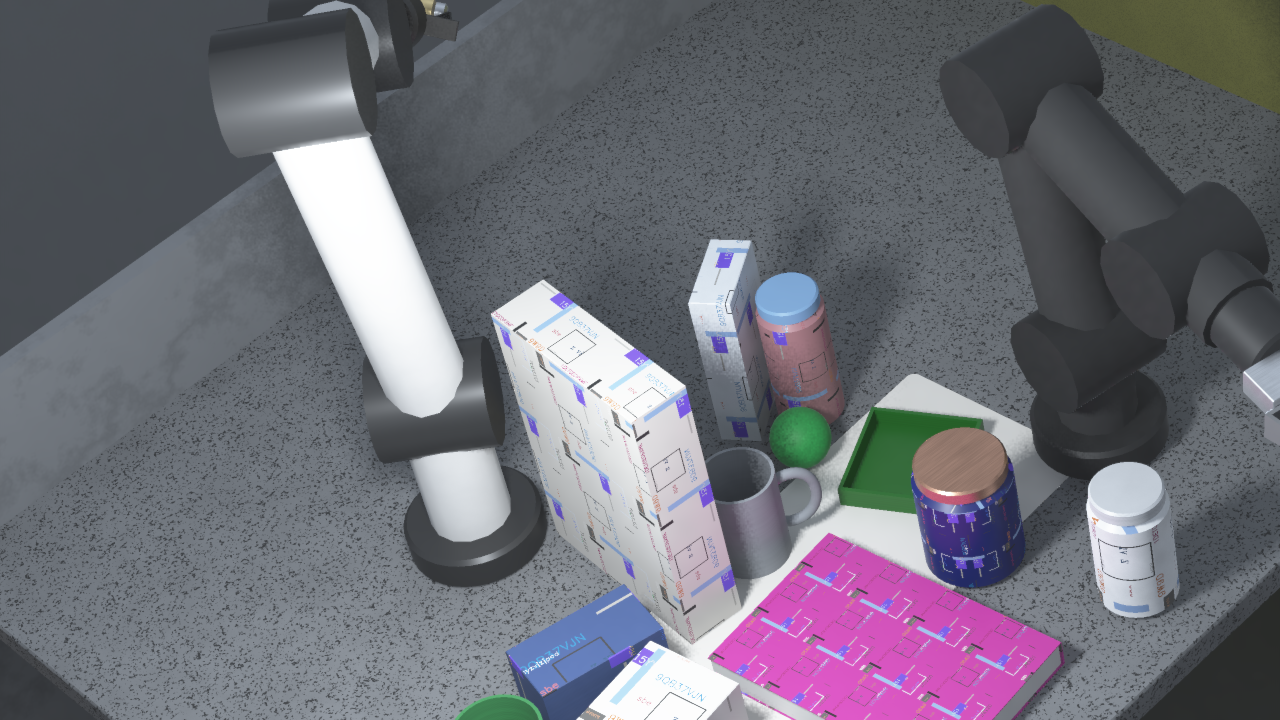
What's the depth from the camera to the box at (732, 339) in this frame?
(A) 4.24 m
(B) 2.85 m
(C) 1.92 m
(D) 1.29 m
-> (B) 2.85 m
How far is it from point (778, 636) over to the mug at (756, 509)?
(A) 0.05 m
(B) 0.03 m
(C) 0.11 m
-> (C) 0.11 m
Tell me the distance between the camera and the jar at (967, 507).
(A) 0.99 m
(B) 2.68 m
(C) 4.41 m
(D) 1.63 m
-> (B) 2.68 m
